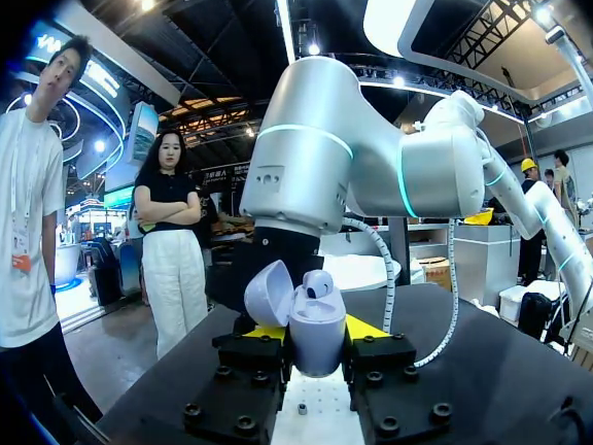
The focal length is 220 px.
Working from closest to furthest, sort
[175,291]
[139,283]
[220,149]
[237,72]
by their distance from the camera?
1. [175,291]
2. [139,283]
3. [237,72]
4. [220,149]

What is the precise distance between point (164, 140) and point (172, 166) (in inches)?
6.22

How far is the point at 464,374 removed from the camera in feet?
0.566

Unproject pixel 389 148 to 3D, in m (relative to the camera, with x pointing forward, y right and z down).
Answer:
(0.191, 0.090, -0.074)

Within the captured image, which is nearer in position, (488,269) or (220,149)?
(488,269)

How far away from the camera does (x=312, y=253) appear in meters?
0.182

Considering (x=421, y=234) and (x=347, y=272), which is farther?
(x=421, y=234)

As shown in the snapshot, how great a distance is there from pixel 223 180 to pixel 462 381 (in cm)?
660.9

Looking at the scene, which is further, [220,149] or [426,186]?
[220,149]

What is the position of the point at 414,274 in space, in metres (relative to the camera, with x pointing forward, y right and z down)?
(1.023, 0.633, 0.278)

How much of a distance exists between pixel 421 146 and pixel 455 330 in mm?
357

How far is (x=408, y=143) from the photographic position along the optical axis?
0.617 feet

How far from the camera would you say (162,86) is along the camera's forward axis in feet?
8.566

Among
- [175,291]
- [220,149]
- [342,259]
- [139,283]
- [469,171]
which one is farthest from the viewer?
[220,149]

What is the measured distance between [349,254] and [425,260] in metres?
1.445

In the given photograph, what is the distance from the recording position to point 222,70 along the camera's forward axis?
349.3cm

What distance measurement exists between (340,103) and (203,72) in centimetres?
502.5

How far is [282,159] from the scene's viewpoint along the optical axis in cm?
16.8

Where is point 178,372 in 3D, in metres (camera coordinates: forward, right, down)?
(0.247, -0.196, 0.232)

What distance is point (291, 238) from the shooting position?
0.567 feet

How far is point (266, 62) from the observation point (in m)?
3.376

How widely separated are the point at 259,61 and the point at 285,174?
4502 millimetres

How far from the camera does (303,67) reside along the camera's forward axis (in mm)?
183
